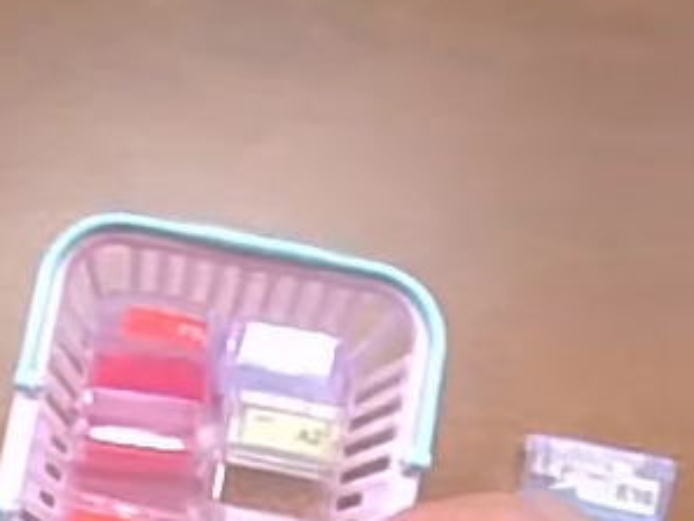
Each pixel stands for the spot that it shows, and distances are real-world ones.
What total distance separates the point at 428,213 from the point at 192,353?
0.12 m

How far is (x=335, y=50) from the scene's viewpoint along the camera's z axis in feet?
1.85

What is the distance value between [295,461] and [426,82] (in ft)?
0.57

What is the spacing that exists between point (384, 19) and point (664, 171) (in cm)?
12.3

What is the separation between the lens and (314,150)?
552 millimetres

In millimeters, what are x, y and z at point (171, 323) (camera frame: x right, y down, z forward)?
(-60, 21, 478)

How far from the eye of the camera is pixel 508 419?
531 millimetres

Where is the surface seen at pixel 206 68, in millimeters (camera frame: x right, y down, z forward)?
(-55, -75, 553)

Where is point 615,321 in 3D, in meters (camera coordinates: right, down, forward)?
(0.099, 0.023, 0.555)

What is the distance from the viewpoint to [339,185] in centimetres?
54.9

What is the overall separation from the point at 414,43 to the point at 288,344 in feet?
0.50

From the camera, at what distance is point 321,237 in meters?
0.54

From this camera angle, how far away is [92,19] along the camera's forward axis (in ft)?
1.80

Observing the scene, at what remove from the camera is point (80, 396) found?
473mm

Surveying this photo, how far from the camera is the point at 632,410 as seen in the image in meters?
0.54

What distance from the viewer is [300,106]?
555mm

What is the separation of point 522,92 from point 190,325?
0.581 feet
